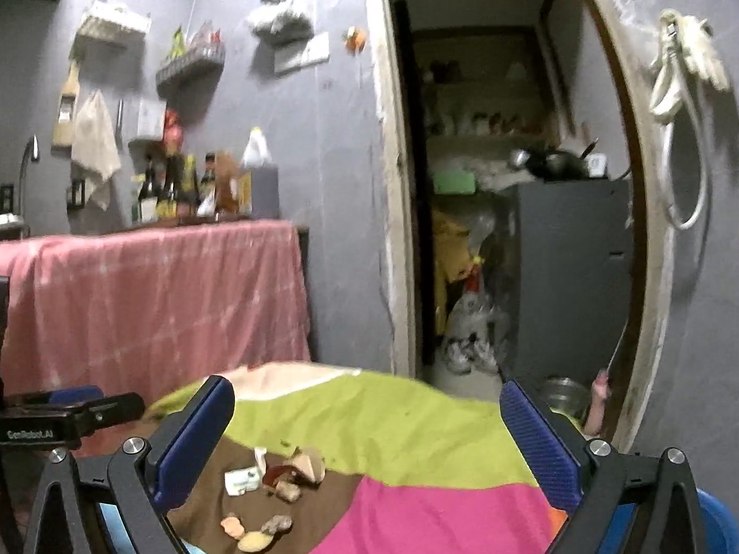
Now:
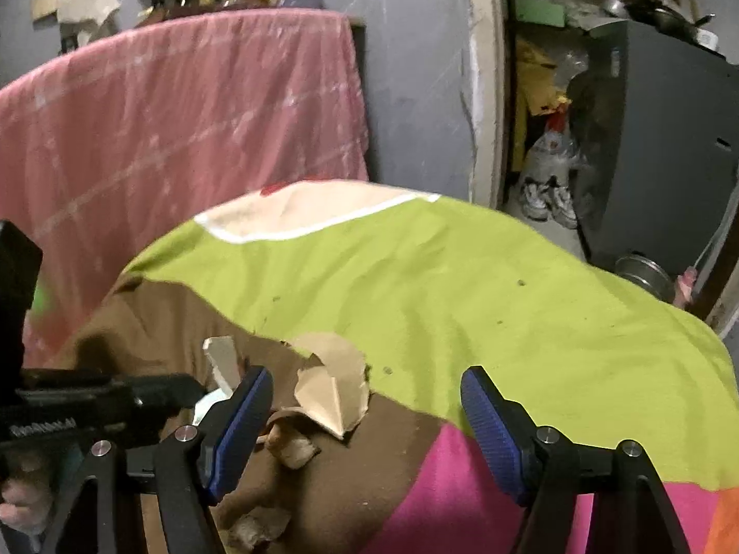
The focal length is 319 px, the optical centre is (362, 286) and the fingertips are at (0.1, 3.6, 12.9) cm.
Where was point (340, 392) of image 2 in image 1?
[312, 464]
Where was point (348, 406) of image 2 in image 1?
[316, 472]
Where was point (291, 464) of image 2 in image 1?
[290, 499]
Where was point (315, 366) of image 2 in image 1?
[298, 453]
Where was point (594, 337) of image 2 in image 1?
[451, 432]
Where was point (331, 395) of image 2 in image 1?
[308, 465]
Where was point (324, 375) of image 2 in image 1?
[303, 456]
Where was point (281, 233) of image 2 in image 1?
[263, 395]
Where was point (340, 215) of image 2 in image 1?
[298, 385]
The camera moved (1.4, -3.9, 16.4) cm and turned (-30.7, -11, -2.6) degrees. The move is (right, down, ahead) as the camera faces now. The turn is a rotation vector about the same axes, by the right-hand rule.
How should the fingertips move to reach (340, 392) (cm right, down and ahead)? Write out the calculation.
Same point in image 1: (312, 464)
Lens distortion: too large to triangulate
Depth by eye ≈ 12.9 cm
Right of the camera ≈ -0.9 cm
Down from the camera ≈ 4.5 cm
From the fingertips = (right, down, depth) − fingertips = (-0.9, 4.5, 12.9) − (0.1, 3.6, 12.9) = (-1.0, 0.9, 0.0) cm
Between the fingers? yes
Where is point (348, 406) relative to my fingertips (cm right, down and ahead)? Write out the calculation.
Same point in image 1: (316, 472)
Lens distortion: too large to triangulate
Depth by eye ≈ 13.0 cm
Right of the camera ≈ -0.6 cm
Down from the camera ≈ 5.2 cm
From the fingertips = (right, down, depth) − fingertips = (-0.6, 5.2, 13.0) − (0.1, 3.6, 12.9) = (-0.7, 1.6, 0.1) cm
Between the fingers? maybe
